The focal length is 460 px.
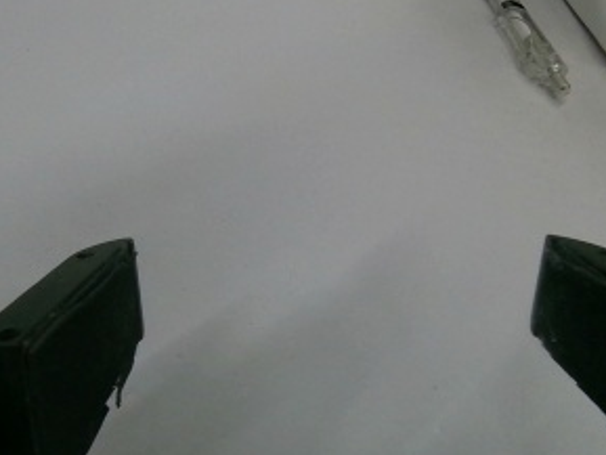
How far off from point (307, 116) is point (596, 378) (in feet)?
0.444

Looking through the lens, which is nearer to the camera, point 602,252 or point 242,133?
point 602,252

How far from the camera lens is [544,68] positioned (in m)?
0.214

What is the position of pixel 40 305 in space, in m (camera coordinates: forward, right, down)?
(0.064, -0.038, 0.011)

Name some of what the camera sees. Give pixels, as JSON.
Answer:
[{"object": "clear pen", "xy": [521, 28]}]

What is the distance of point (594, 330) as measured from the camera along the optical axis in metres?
0.076

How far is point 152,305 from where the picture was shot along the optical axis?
0.131 meters

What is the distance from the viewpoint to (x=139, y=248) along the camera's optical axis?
14.1 centimetres

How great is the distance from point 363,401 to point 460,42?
0.600 feet

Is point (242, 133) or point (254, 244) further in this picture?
point (242, 133)

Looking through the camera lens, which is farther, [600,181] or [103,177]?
[600,181]

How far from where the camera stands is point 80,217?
144 millimetres

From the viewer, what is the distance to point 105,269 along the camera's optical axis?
0.253ft

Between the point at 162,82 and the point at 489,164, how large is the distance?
13.5 centimetres

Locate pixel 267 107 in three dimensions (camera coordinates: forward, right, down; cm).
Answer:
(18.3, -1.4, -4.8)

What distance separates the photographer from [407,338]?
0.136m

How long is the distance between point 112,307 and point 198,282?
6.0 centimetres

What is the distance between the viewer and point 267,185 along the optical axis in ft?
0.528
